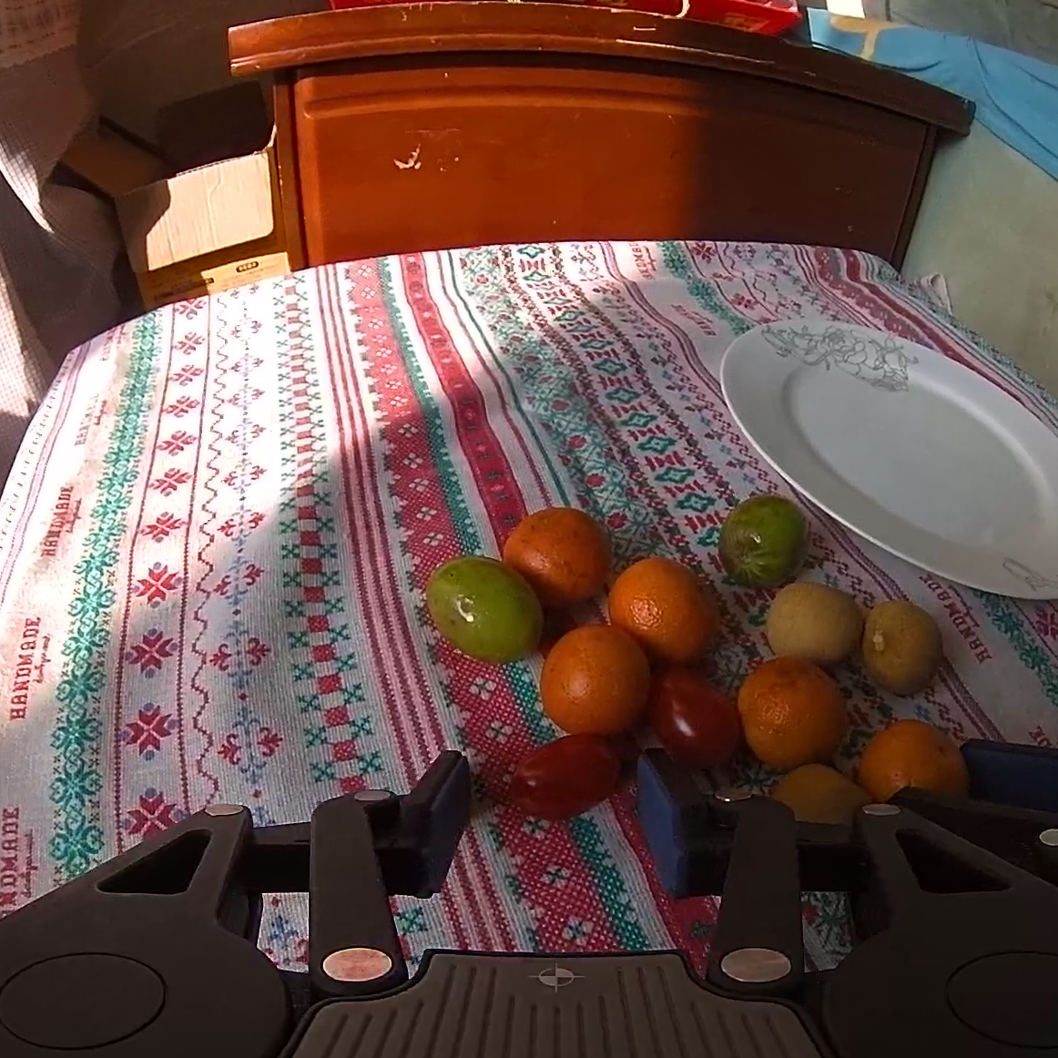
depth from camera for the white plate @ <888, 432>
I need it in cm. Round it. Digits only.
28
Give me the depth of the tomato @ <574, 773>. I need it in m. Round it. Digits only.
0.16
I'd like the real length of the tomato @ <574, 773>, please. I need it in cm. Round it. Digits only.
3
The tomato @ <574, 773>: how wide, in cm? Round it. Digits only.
2
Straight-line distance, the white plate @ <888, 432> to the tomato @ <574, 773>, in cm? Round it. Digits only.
23
